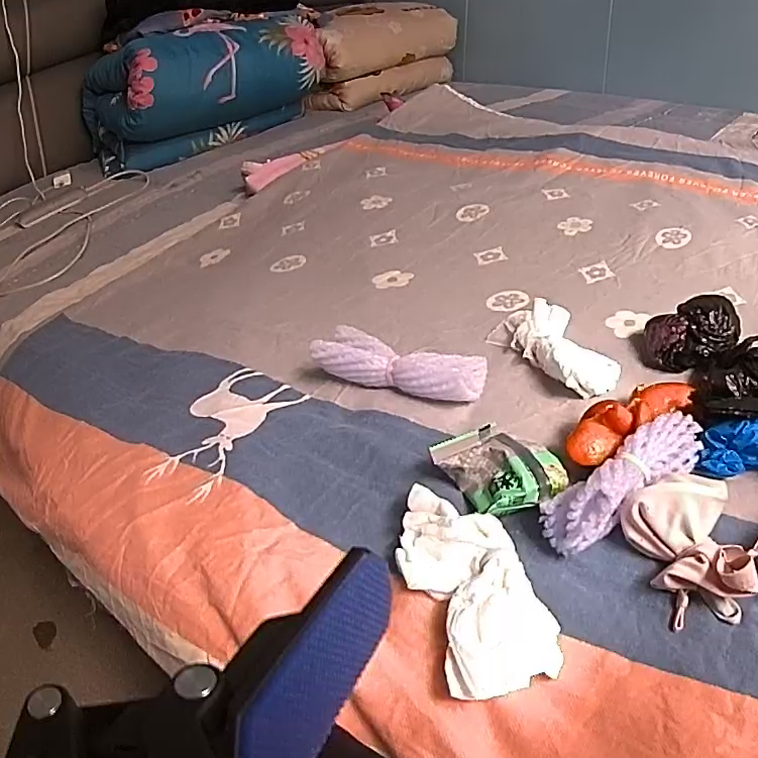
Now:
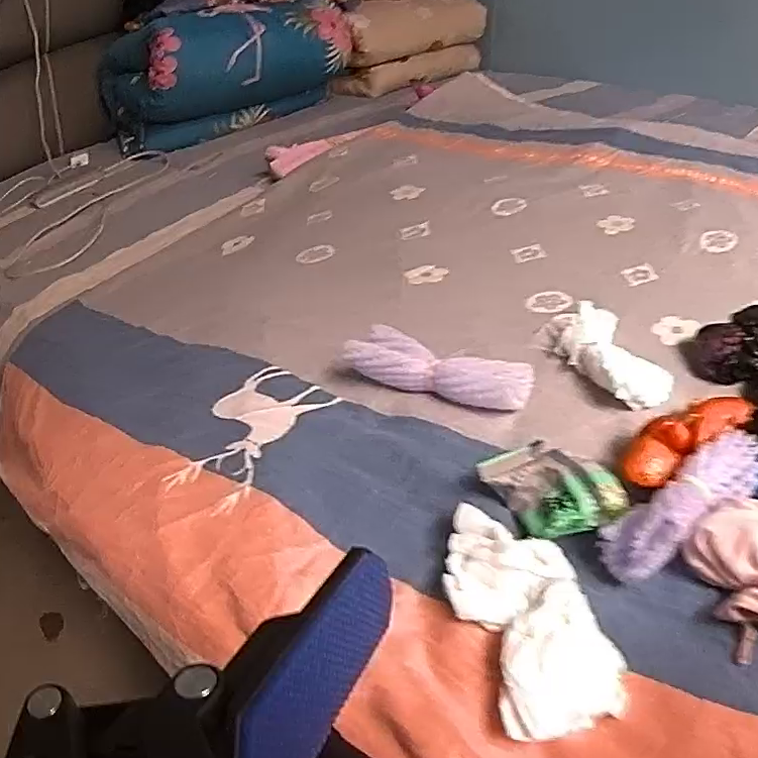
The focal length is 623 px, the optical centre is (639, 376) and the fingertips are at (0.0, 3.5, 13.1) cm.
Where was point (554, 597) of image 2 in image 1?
[494, 565]
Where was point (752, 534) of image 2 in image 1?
[684, 506]
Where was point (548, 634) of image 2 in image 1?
[486, 599]
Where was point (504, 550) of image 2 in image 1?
[449, 525]
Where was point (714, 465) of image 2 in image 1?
[651, 444]
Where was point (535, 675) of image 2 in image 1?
[474, 638]
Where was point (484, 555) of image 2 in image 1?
[433, 530]
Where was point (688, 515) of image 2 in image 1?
[621, 488]
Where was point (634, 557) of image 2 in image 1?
[572, 529]
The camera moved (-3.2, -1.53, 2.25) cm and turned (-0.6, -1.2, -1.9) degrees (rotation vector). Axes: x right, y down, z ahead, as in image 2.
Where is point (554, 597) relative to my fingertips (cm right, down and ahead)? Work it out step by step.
Same point in image 1: (494, 565)
Lens distortion: too large to triangulate
Estimated depth ≈ 29.8 cm
Right of the camera ≈ -4.2 cm
Down from the camera ≈ 11.1 cm
Offset = (right, down, depth) - fingertips = (-4.2, 11.1, 29.8) - (0.0, 3.5, 13.1) = (-4.2, 7.6, 16.7) cm
Between the fingers? no
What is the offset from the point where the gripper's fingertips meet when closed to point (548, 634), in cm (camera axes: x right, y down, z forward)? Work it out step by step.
Same point in image 1: (486, 599)
Lens distortion: too large to triangulate
Estimated depth ≈ 28.2 cm
Right of the camera ≈ -4.4 cm
Down from the camera ≈ 12.5 cm
Offset = (right, down, depth) - fingertips = (-4.4, 12.5, 28.2) - (0.0, 3.5, 13.1) = (-4.4, 9.0, 15.1) cm
Between the fingers? no
